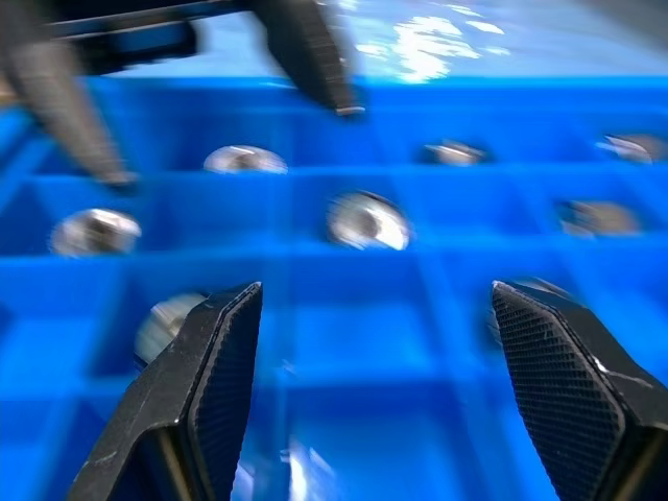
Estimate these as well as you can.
pixel x=339, y=68 or pixel x=590, y=468 nearer camera	pixel x=590, y=468
pixel x=611, y=157 distance from lens	19.1 cm
camera depth of pixel x=452, y=390	11.6 cm
depth of pixel x=418, y=444	12.2 cm
farther from lens, pixel x=596, y=383 or pixel x=270, y=46	pixel x=270, y=46
line length pixel x=590, y=468 to pixel x=270, y=46	12.8 cm
